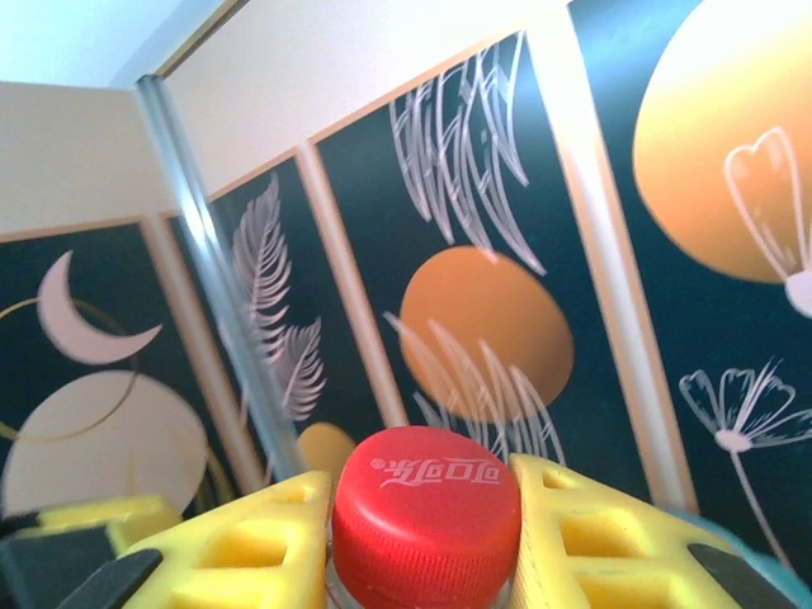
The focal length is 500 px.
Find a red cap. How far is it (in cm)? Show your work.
Position in the image: (426, 514)
Endpoints: (333, 517), (520, 517)
Size in the image = 520 − 333 = 187 px
Real size ≈ 2.9 cm
Depth = focal length × real size ÷ size in the image = 500 × 2.9 ÷ 187 = 7.8 cm
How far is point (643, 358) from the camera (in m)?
0.512
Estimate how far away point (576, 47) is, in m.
0.465
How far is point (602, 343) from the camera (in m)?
0.532
